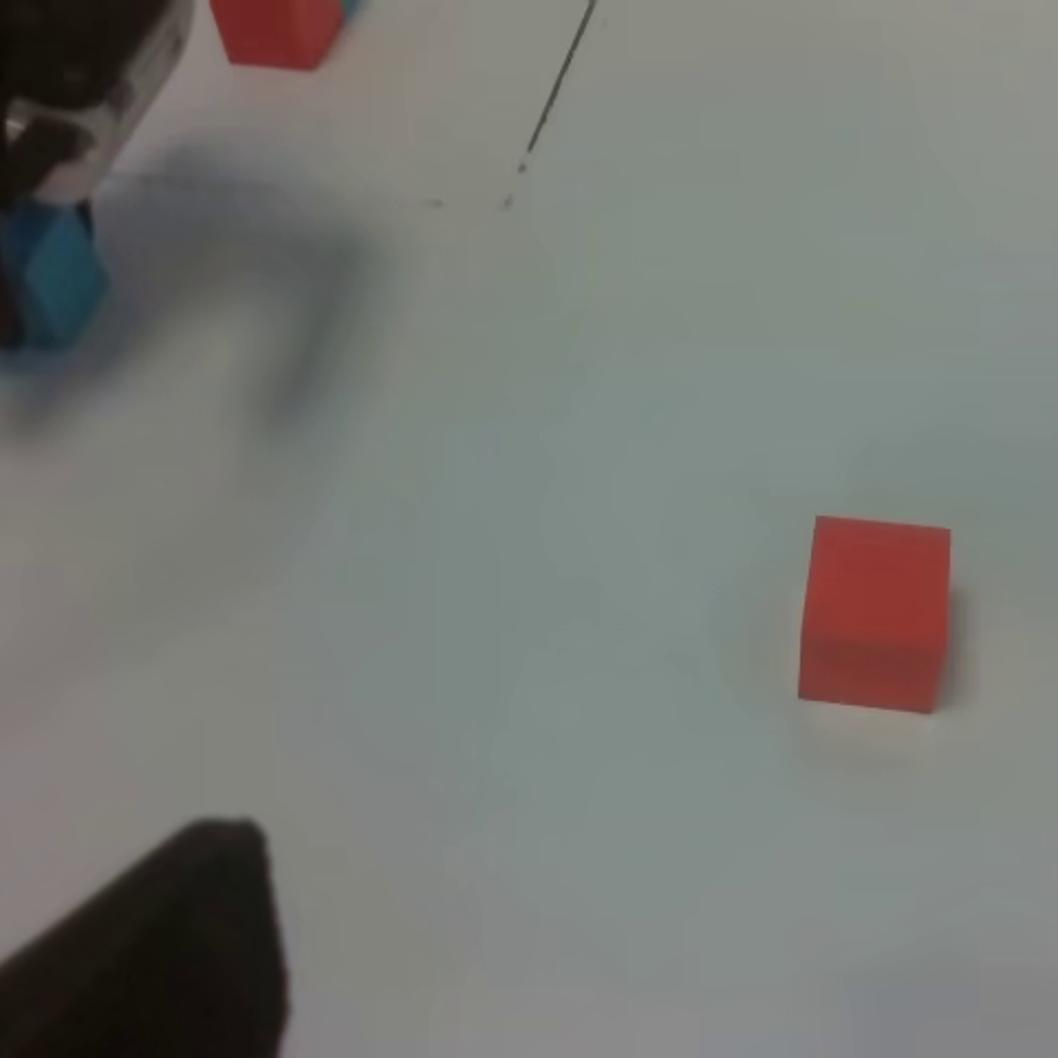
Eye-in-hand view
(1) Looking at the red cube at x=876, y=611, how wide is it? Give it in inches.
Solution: roughly 1.6 in
